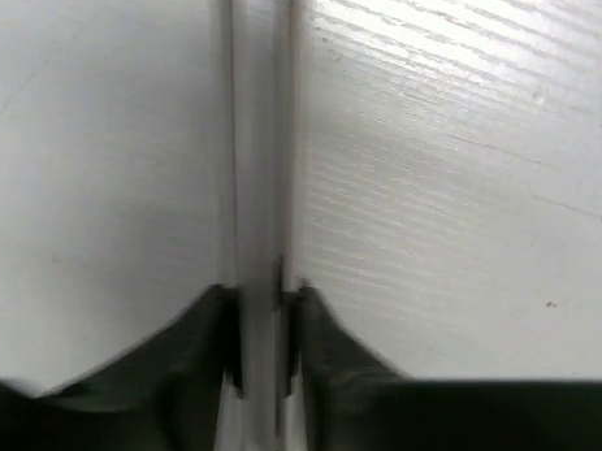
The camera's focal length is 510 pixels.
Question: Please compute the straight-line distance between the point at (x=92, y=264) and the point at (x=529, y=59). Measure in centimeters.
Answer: 13 centimeters

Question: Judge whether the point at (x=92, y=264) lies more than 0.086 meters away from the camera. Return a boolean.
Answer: true

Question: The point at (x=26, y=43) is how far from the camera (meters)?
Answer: 0.12 meters

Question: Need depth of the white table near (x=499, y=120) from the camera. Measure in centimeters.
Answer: 14 centimeters

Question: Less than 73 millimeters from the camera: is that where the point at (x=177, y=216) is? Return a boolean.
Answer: false

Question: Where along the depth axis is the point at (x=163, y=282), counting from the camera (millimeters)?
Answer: 148 millimeters

